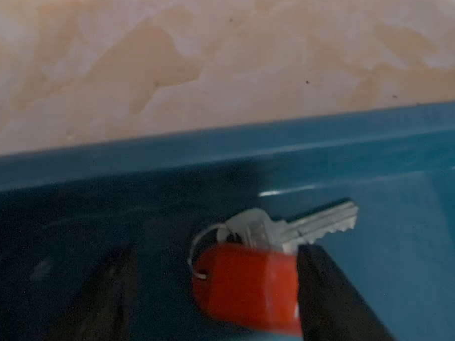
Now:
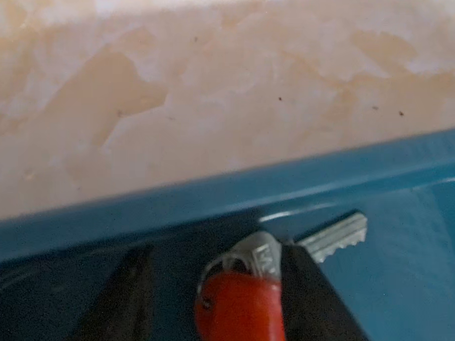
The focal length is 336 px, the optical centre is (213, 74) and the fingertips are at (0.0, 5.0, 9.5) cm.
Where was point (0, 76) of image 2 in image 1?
[45, 41]
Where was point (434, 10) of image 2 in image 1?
[452, 10]
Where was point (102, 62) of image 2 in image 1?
[142, 35]
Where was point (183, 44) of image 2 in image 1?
[218, 24]
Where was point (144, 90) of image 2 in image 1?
[181, 64]
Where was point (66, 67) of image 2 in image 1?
[108, 37]
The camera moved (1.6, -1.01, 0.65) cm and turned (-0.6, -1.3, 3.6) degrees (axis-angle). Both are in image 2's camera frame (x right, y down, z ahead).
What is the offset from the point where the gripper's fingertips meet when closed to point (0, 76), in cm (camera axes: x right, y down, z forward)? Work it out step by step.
Same point in image 1: (45, 41)
Lens distortion: small
Without the rotation = (45, 41) rotated by (0.6, 1.3, -3.6) degrees = (52, 48)
Parallax in x = 52 - 0 = 52 px
Pixels from centre = 52 - 213 = -161 px
Depth = (focal length * move right - pixels from centre * move ahead) / parallax = (336 * 1.6 - (-161) * 0.65) / 52 = (537.6 - (-104.65)) / 52 = 642.25 / 52 = 12.4 cm
Right of the camera = (x - centre x) * depth / focal length = (0 - 213) * 12.4 / 336 = -7.9 cm
Down from the camera = (y - centre y) * depth / focal length = (76 - 74) * 12.4 / 336 = 0.1 cm
From the fingertips = (right, down, depth) - fingertips = (-7.9, 0.1, 12.4) - (0.0, 5.0, 9.5) = (-7.9, -4.9, 2.9) cm
If I closed now, would that point be between the fingertips? no
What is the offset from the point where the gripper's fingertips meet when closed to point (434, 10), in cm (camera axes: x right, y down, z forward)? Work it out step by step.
Same point in image 1: (452, 10)
Lens distortion: small
Without the rotation = (452, 10) rotated by (0.6, 1.3, -3.6) degrees = (460, -10)
Parallax in x = 460 - 434 = 26 px
Pixels from centre = 460 - 213 = 247 px
Depth = (focal length * move right - pixels from centre * move ahead) / parallax = (336 * 1.6 - 247 * 0.65) / 26 = (537.6 - 160.55) / 26 = 377.05 / 26 = 14.5 cm
Right of the camera ≈ 9.5 cm
Down from the camera ≈ -2.6 cm
From the fingertips = (right, down, depth) - fingertips = (9.5, -2.6, 14.5) - (0.0, 5.0, 9.5) = (9.5, -7.6, 5.0) cm
If I closed now, would that point be between the fingertips? no
